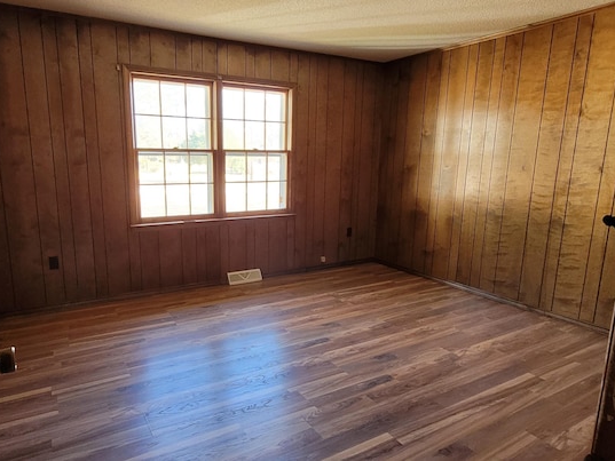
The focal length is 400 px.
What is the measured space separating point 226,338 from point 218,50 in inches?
110

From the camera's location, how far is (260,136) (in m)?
4.48

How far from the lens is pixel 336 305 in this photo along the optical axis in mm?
3814

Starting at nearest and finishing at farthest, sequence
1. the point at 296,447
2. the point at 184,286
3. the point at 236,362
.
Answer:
the point at 296,447
the point at 236,362
the point at 184,286

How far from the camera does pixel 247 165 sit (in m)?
4.45

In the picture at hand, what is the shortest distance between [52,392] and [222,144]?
2.68 m

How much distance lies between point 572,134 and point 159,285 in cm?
402

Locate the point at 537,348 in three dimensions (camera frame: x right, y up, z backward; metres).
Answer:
(1.72, -0.88, -3.03)

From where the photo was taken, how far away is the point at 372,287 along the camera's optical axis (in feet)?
14.4

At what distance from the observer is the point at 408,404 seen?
2305mm

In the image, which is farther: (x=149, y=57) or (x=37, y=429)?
(x=149, y=57)

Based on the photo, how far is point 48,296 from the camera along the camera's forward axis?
11.9 ft

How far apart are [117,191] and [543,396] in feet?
12.2

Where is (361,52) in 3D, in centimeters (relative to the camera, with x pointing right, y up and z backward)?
(60, 200, -452)

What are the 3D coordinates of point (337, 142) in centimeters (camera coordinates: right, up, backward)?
(36, 108, -493)

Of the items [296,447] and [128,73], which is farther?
[128,73]

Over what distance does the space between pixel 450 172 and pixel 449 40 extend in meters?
1.32

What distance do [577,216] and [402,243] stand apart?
203 cm

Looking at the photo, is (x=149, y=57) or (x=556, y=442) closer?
(x=556, y=442)

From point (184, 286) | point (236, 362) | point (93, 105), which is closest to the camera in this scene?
point (236, 362)

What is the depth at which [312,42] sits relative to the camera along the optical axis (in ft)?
13.7

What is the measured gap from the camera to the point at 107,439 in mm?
1975

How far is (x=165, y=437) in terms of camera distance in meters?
2.00
